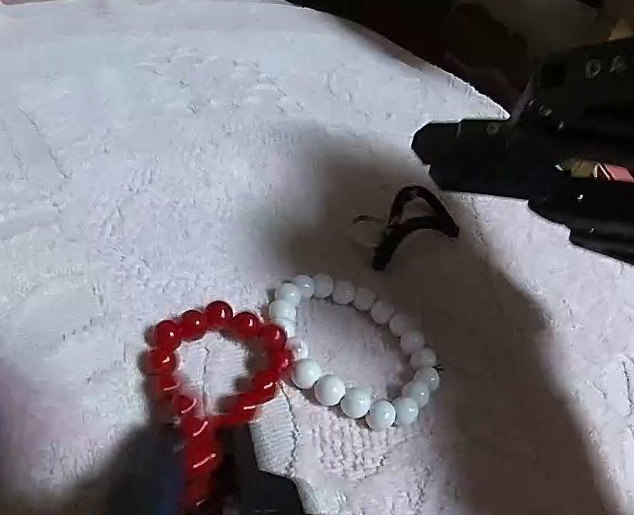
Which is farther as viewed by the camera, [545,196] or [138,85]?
[138,85]

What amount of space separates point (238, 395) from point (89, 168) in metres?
0.119

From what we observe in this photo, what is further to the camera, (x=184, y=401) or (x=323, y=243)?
(x=323, y=243)

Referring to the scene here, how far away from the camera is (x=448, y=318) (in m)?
0.189

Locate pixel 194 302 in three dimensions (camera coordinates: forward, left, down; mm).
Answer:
(152, 40, 15)

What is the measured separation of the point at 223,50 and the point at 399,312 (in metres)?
0.238

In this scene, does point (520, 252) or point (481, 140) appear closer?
point (481, 140)

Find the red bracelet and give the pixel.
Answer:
(218,366)

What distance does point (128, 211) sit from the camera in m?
0.173

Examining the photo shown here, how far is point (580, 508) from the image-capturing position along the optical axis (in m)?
0.145

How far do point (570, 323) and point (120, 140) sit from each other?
239mm

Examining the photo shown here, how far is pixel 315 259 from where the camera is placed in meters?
0.188

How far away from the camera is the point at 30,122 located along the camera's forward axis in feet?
0.654

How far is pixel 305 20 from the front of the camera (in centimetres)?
43.5

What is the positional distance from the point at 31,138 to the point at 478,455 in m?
0.229

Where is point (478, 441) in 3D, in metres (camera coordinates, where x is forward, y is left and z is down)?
(0.151, -0.059, 0.061)

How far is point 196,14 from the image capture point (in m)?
0.373

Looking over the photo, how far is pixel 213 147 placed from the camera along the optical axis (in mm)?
221
